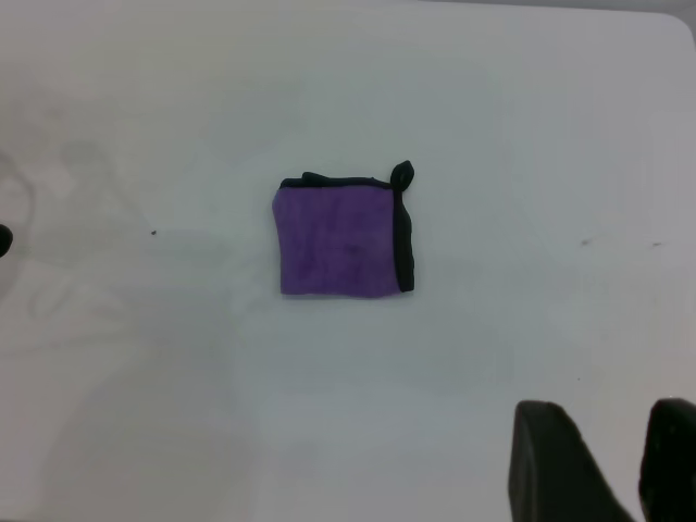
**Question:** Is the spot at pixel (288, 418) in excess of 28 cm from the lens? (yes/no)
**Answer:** yes

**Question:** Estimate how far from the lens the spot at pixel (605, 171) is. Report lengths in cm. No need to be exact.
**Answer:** 62 cm

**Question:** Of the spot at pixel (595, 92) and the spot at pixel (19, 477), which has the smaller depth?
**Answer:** the spot at pixel (19, 477)

